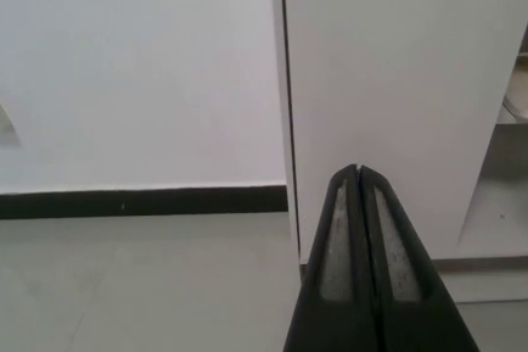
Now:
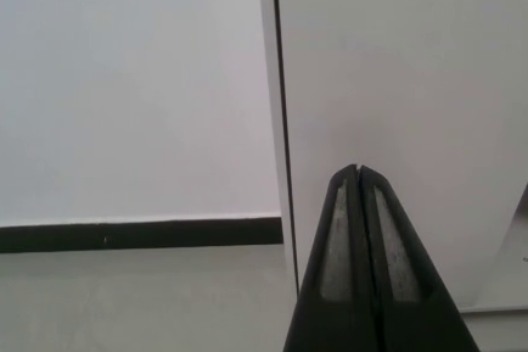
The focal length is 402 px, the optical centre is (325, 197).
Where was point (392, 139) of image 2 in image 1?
[376, 90]
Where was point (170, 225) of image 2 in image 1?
[183, 192]
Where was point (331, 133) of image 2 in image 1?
[326, 83]
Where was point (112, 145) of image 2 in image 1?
[132, 115]
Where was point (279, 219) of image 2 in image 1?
[284, 188]
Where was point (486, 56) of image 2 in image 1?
[450, 18]
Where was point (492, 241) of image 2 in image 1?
[465, 188]
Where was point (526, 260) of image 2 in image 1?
[502, 216]
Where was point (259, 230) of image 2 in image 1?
[265, 198]
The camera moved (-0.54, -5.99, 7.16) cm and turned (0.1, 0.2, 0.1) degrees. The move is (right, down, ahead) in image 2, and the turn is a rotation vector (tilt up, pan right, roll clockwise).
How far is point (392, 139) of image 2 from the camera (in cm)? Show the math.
Match in image 1: (376, 90)
Lens distortion: small
With the camera's turn undone = (376, 90) rotated by (-0.1, -0.2, -0.1) degrees = (374, 91)
Shift in y = 91 − 139 = -48 px
Pixels from centre = 91 − 197 = -106 px
Depth = (focal length × move down − pixels from centre × move ahead) ÷ shift = (402 × (-5.99) − (-106) × 7.16) ÷ (-48) = (-2407.98 − (-758.96)) ÷ (-48) = -1649.02 ÷ (-48) = 34.4 cm
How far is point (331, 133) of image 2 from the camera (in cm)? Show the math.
Match in image 1: (326, 83)
Lens distortion: small
With the camera's turn undone = (326, 83) rotated by (-0.1, -0.2, -0.1) degrees = (324, 84)
Shift in y = 84 − 133 = -49 px
Pixels from centre = 84 − 197 = -113 px
Depth = (focal length × move down − pixels from centre × move ahead) ÷ shift = (402 × (-5.99) − (-113) × 7.16) ÷ (-49) = (-2407.98 − (-809.08)) ÷ (-49) = -1598.9 ÷ (-49) = 32.6 cm
